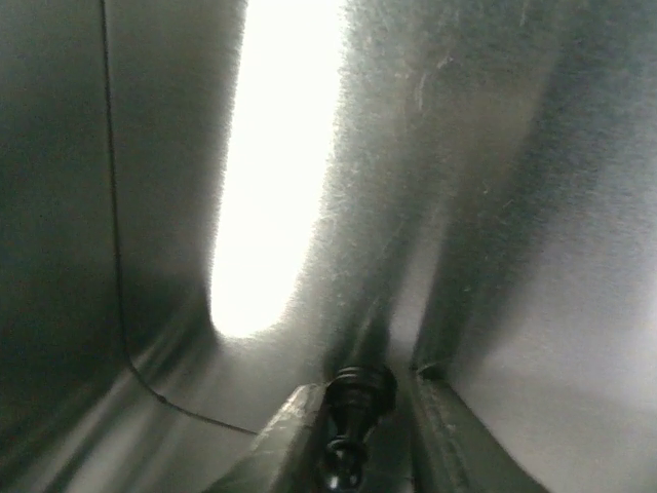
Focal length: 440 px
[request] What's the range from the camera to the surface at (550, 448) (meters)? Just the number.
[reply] 0.099
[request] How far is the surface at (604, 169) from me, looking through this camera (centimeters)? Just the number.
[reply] 6.9
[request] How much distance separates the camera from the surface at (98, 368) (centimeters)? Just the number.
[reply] 11.0
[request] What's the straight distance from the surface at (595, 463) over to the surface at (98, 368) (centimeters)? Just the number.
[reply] 12.1
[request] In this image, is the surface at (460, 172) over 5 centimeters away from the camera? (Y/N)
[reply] Y
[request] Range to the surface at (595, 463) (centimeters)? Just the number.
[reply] 9.8
